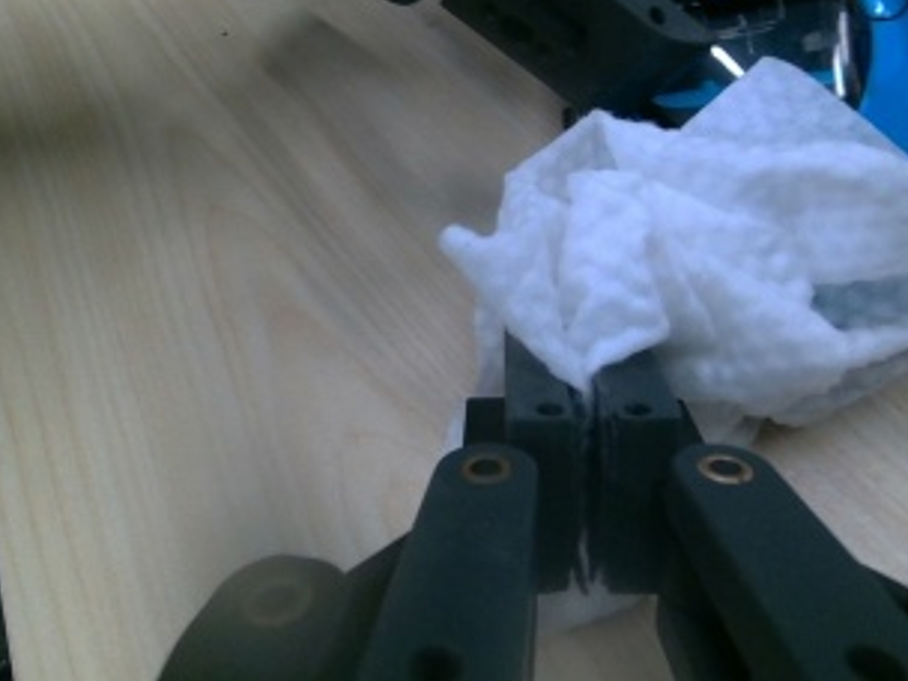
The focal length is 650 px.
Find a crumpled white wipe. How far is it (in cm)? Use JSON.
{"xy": [715, 267], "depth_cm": 8.0}
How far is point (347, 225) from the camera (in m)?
0.152
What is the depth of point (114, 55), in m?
0.218
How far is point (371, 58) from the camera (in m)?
0.183
